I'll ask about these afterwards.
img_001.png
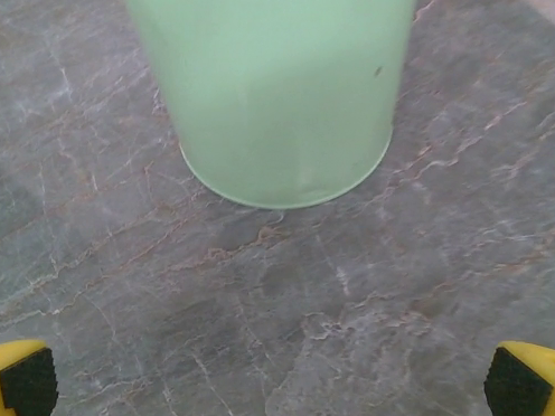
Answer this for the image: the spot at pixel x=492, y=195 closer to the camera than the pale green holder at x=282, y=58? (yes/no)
no
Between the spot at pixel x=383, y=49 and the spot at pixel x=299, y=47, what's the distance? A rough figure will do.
3 cm
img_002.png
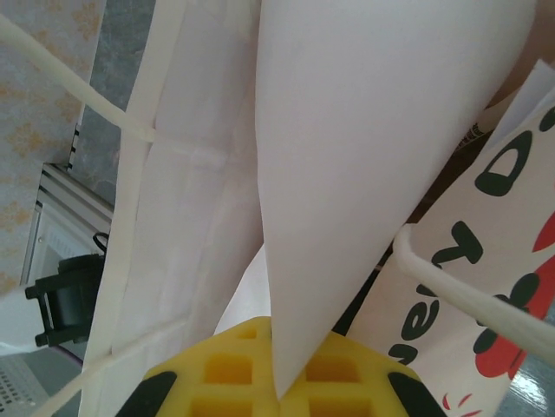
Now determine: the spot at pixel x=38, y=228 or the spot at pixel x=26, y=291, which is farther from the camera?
the spot at pixel x=38, y=228
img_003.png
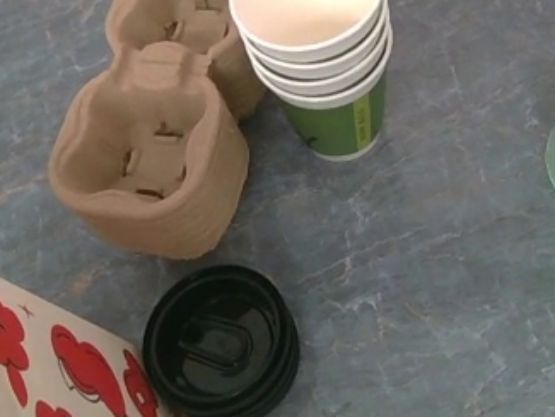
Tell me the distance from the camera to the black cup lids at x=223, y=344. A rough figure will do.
42 cm
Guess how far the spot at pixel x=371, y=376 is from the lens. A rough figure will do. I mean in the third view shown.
43 cm
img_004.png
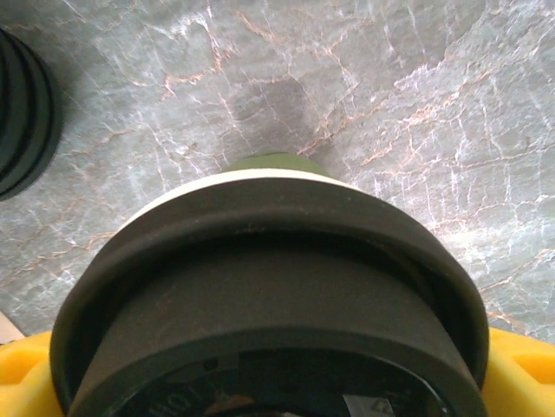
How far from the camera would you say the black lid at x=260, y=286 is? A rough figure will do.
5 cm
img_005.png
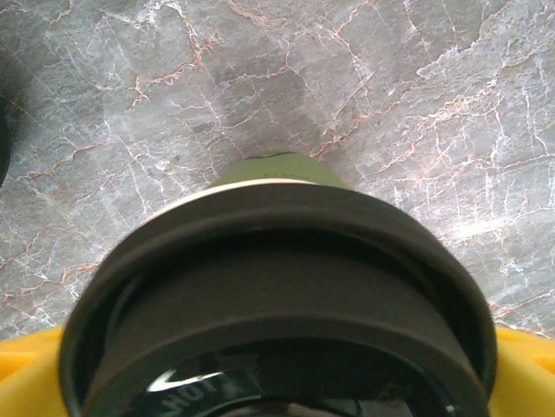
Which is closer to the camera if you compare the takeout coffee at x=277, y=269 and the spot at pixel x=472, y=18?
the takeout coffee at x=277, y=269
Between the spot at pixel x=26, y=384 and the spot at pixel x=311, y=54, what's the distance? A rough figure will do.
15 cm
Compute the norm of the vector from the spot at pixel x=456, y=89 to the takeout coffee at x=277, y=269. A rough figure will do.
15 cm
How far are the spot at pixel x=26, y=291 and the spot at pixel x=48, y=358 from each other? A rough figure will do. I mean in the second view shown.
39 cm
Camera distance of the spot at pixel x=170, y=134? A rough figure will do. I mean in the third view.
45 cm
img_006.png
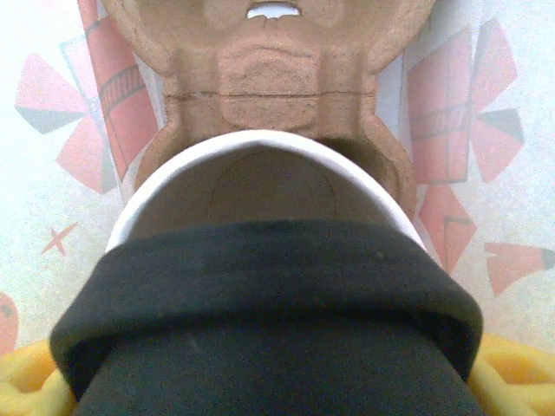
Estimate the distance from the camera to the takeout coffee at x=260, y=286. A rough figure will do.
6 cm
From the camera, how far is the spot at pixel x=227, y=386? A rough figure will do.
5 cm
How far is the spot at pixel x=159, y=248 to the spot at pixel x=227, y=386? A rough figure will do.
3 cm
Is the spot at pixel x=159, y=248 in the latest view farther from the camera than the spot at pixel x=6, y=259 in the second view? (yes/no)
no
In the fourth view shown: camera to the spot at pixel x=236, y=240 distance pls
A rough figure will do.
6 cm
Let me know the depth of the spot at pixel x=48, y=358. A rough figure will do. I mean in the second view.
61 cm
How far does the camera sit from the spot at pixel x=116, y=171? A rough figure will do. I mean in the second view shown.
50 cm
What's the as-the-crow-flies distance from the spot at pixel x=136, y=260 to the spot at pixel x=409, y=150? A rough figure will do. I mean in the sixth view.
13 cm
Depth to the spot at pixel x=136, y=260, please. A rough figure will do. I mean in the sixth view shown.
6 cm
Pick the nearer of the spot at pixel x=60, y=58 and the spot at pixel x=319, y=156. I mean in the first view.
the spot at pixel x=319, y=156
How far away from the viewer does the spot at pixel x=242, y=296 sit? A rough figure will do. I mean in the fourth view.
5 cm
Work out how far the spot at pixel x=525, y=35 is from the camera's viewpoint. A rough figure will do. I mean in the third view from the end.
18 cm
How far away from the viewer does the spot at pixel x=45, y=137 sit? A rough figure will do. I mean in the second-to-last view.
16 cm
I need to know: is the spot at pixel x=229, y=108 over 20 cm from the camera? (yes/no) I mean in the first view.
no
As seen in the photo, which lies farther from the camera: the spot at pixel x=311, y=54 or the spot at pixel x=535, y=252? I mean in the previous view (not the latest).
the spot at pixel x=535, y=252
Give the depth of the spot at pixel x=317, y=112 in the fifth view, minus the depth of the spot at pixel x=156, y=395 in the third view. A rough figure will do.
-25 cm
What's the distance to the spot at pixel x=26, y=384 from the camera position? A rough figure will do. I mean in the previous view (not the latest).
6 cm
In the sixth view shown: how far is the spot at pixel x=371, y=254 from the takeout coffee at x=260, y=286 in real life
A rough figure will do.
2 cm
